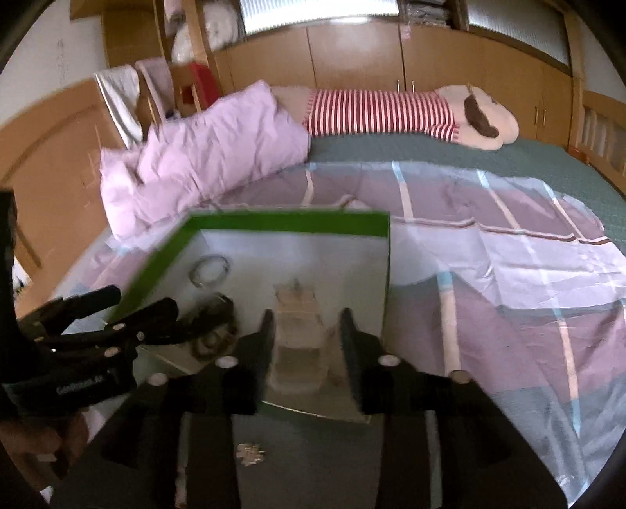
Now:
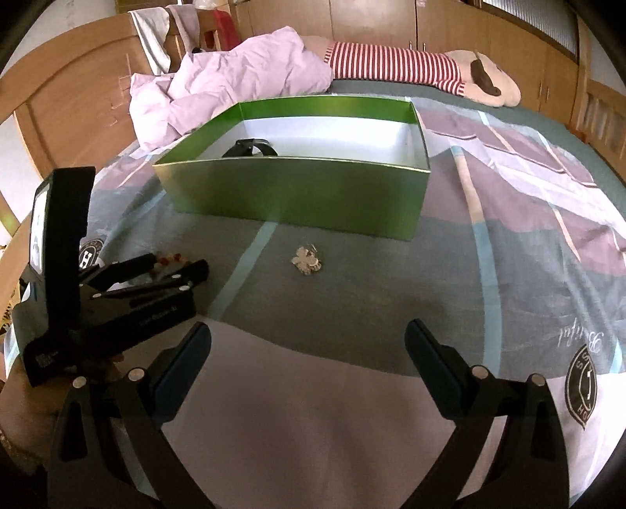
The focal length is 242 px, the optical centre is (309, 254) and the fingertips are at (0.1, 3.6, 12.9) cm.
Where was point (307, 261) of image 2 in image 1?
[248, 457]
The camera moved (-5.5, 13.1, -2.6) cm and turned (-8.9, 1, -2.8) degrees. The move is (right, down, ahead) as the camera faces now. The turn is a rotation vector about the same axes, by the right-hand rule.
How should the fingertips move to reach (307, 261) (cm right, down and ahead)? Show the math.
Same point in image 1: (248, 457)
Lens distortion: too large to triangulate
Depth ~ 18.4 cm
Right of the camera = (x - centre x) * depth / focal length = (307 - 309) * 18.4 / 242 = -0.2 cm
Down from the camera = (y - centre y) * depth / focal length = (261 - 254) * 18.4 / 242 = 0.5 cm
From the fingertips = (right, down, depth) - fingertips = (-0.2, 0.5, 18.4) - (0.1, 3.6, 12.9) = (-0.3, -3.1, 5.5) cm
Would closing now pinch that exact spot? no
